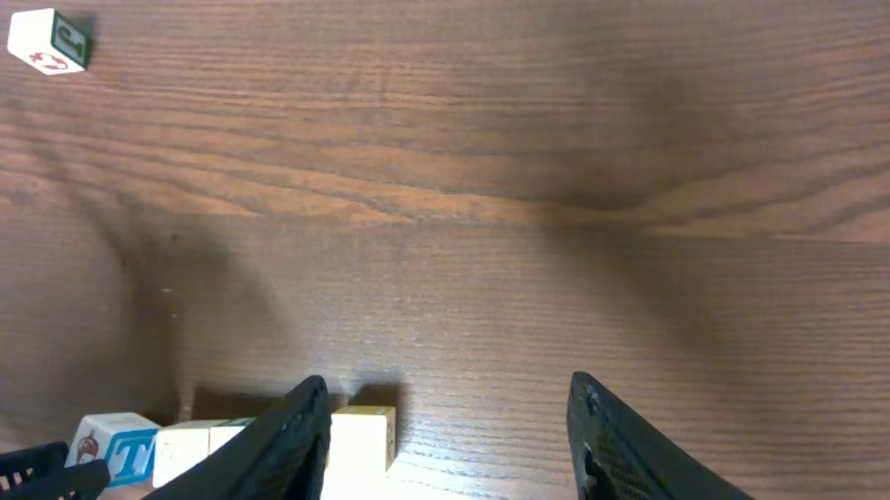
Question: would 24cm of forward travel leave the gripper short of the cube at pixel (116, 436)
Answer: nope

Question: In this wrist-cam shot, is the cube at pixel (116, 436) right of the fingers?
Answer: nope

